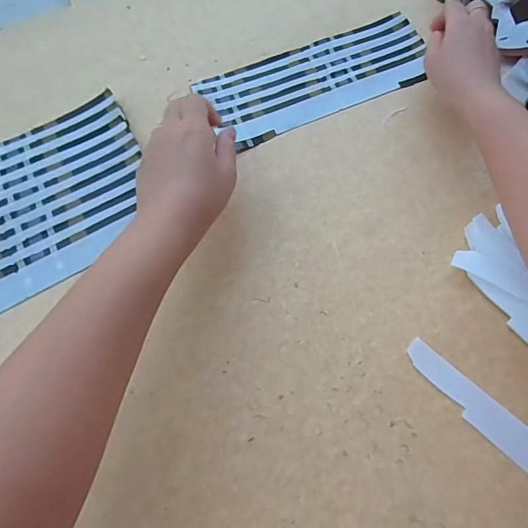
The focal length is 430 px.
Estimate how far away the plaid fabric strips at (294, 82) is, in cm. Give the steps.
Endpoints: (219, 117), (421, 38)
Physical size ~ 23.7 cm
Size in pixels = sqrt((421 - 219)**2 + (117 - 38)**2) = 217 px
Depth = focal length * physical size / size in pixels = 430 * 23.7 / 217 = 47.0 cm
